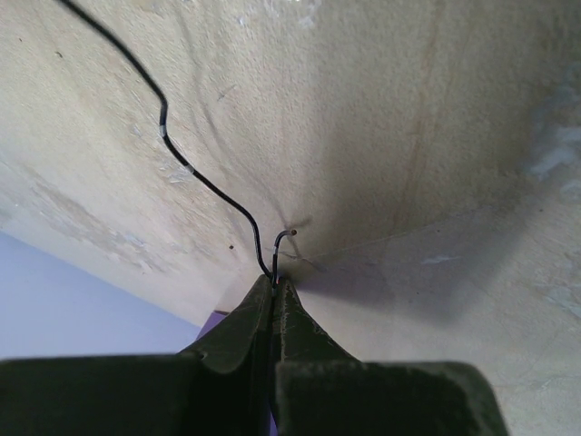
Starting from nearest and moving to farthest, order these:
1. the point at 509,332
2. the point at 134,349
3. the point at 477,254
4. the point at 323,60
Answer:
the point at 323,60
the point at 477,254
the point at 509,332
the point at 134,349

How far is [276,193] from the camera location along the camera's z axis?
10.2cm

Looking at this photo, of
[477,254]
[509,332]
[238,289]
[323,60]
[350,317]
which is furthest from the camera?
[238,289]

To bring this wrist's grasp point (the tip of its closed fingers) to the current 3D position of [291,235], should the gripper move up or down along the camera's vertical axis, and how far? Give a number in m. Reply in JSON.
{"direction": "up", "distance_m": 0.020}

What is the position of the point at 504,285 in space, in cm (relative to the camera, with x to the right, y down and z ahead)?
(5.2, 1.6, 8.8)

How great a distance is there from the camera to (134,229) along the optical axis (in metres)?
0.190

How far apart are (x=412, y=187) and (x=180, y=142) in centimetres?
6.7

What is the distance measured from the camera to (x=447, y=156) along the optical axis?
0.218ft

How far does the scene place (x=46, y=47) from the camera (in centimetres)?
9.7

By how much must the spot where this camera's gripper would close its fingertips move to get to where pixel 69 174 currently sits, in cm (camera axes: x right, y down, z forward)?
(-10.2, -4.7, 2.3)

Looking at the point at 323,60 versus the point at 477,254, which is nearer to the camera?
the point at 323,60

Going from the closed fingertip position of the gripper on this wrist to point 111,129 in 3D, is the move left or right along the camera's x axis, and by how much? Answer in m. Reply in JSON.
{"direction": "left", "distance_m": 0.053}

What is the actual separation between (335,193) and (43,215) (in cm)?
27.6

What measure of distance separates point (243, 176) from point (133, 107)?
1.46 inches

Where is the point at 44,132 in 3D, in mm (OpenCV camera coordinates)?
(-103, -36, 144)

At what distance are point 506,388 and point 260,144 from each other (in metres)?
0.132

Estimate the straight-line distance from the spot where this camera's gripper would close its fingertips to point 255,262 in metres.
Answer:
0.012

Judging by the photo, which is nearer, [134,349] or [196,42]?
[196,42]

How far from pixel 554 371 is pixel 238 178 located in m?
0.115

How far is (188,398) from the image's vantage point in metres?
0.035

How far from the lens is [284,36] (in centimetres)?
6.2

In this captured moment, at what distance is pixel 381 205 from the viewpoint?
0.086m

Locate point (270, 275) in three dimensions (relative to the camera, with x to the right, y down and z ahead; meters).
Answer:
(-0.010, 0.022, 0.143)

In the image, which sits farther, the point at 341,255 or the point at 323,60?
the point at 341,255

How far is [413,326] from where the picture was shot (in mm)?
130

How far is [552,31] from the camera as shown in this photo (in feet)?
0.147

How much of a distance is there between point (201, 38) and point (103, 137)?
72mm
